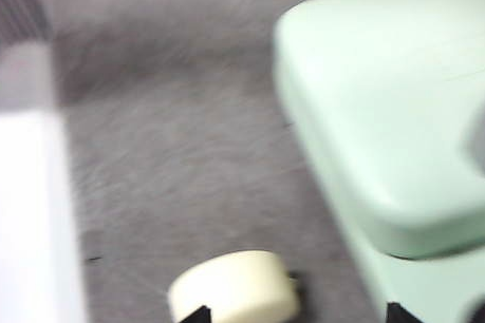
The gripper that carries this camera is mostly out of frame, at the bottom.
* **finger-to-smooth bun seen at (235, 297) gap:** 11.3 cm
